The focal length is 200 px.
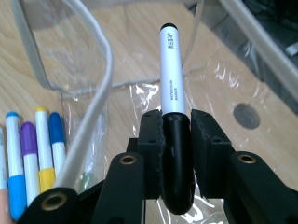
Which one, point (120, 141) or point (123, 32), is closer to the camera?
point (120, 141)

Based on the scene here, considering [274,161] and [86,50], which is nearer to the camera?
[274,161]

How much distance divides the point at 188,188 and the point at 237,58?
0.376 m

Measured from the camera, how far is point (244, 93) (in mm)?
360

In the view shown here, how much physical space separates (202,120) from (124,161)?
41mm

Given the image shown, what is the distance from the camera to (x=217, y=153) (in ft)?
0.242

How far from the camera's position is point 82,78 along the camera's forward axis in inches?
12.92

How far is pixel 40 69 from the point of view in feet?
0.679

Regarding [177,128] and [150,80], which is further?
[150,80]

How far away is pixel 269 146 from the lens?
0.318 metres

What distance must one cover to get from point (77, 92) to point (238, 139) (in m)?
0.260

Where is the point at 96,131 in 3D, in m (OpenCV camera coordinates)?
(-0.075, 0.027, 0.293)

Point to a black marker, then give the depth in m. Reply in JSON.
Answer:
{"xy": [172, 84], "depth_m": 0.133}

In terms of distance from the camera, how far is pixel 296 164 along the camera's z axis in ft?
1.012

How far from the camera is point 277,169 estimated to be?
0.301 metres

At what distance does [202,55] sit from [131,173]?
36.8cm

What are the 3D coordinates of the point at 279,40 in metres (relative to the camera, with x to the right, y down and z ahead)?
(0.968, -0.531, 1.452)

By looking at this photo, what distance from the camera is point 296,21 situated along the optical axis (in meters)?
1.569
